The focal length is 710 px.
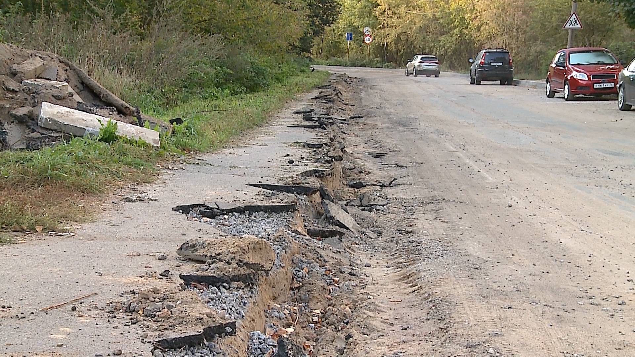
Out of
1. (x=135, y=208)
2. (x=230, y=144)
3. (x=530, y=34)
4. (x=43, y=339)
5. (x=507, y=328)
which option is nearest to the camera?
(x=43, y=339)

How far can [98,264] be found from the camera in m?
4.57

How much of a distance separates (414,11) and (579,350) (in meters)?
64.1

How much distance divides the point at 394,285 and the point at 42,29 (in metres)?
11.6

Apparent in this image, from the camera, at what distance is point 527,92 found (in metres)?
26.1

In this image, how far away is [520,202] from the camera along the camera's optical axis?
24.2 feet

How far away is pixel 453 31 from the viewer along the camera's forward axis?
2255 inches

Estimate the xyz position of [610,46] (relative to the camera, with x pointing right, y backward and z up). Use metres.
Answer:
(12.60, -30.42, 5.69)

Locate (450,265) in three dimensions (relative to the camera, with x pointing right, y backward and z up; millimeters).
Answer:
(1016, -5410, -667)

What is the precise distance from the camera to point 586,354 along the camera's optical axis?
3.78 m

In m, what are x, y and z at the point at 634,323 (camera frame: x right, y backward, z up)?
(1.88, -4.18, -0.86)

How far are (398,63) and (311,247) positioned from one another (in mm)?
69046

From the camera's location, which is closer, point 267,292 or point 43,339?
point 43,339

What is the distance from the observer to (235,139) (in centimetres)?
1159

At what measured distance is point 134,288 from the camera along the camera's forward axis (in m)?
4.10

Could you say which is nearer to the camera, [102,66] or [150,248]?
[150,248]

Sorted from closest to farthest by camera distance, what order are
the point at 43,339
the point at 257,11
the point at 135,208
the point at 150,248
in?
the point at 43,339, the point at 150,248, the point at 135,208, the point at 257,11

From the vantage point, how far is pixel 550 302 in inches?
179

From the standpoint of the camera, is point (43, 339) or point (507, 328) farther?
point (507, 328)

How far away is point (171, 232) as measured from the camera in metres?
5.58

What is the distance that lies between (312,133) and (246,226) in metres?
7.00

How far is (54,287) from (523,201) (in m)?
5.01

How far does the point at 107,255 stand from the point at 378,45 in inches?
2840
